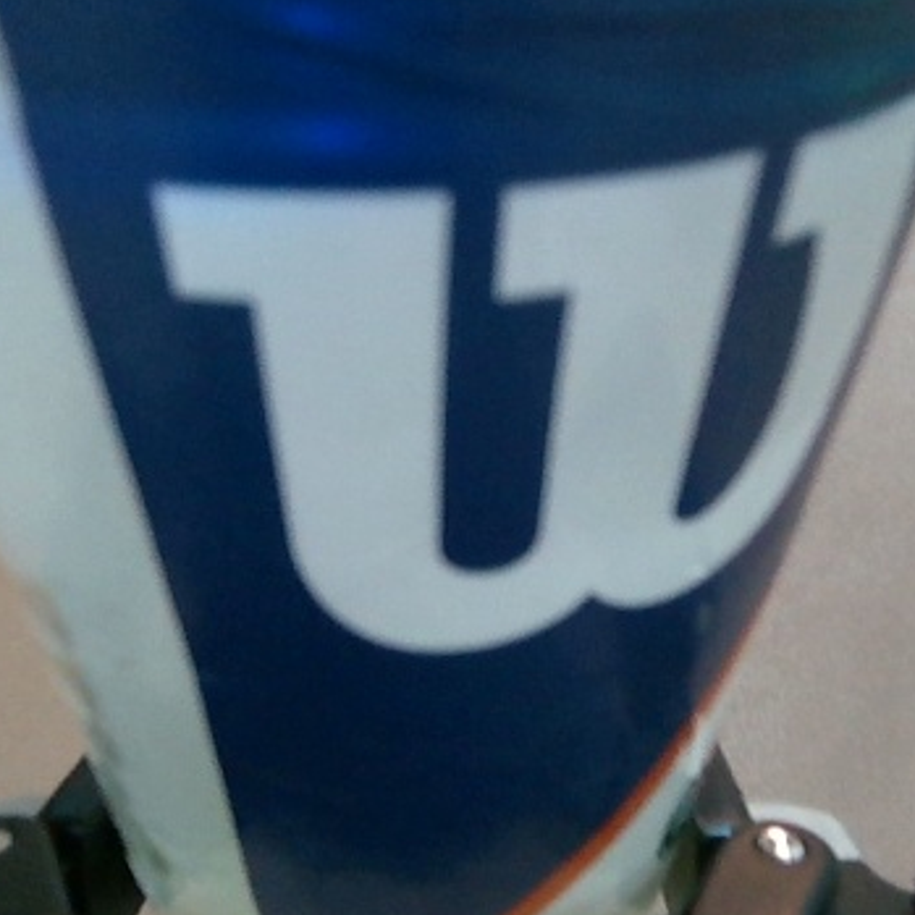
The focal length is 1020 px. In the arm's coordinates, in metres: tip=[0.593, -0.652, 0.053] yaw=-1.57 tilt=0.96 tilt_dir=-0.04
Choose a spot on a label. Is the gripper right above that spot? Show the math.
Label: at (470, 405)
Where the gripper would land: (414, 902)
Offset right in the image ≈ 0.005 m
Offset up in the image ≈ -0.038 m (measured in the arm's xy plane; from this camera angle, the point appears above the landing spot)
Image right, in the arm's axes = (cos(yaw), sin(yaw)) = (cos(-1.57), sin(-1.57)) = (0.001, -1.000)
Image up, in the arm's axes = (-sin(yaw), cos(yaw)) = (1.000, 0.001)
Move = offset right · image right + offset up · image up = 0.005 · (0.001, -1.000) + (-0.038) · (1.000, 0.001) = (-0.038, -0.005) m
Goal = tip + move = (0.593, -0.652) + (-0.038, -0.005) = (0.555, -0.657) m
Distance to move = √((-0.038)² + (-0.005)²) = 0.038 m
Lined up (within 0.02 m)? 0.038 ≥ 0.02, so no
